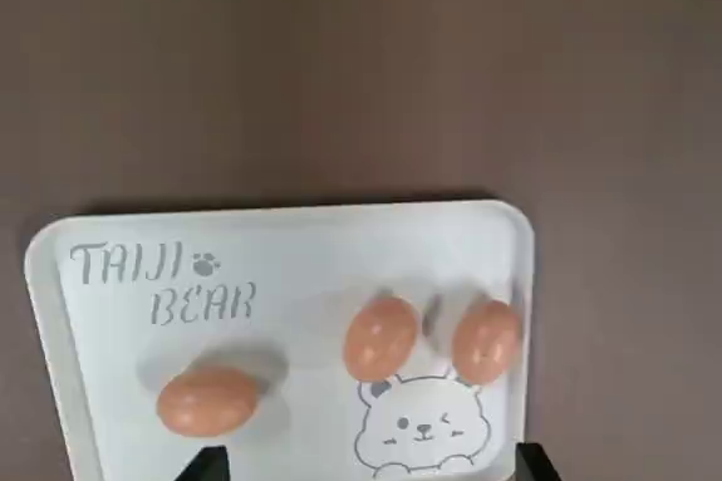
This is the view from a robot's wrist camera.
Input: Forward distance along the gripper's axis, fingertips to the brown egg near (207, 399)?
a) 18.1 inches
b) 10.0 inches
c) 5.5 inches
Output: c)
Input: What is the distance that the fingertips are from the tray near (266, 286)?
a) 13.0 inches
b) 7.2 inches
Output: b)
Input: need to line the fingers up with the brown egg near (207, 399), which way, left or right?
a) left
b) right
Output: a)
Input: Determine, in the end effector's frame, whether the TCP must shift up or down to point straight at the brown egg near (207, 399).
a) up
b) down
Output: b)
